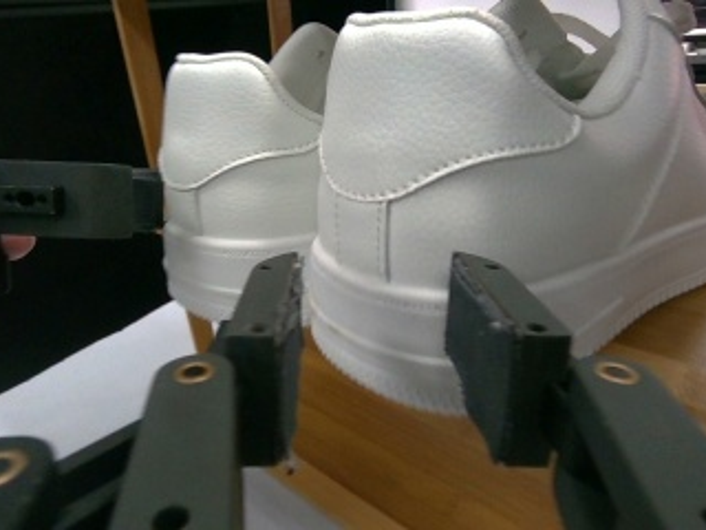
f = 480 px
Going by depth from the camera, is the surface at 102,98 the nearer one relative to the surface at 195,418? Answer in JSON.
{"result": false}
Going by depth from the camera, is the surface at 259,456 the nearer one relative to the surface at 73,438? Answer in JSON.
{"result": true}
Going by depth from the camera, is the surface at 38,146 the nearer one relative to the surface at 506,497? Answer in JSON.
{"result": false}
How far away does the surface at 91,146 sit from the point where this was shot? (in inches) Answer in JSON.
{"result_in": 43.2}
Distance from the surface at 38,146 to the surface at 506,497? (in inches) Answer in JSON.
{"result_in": 44.4}
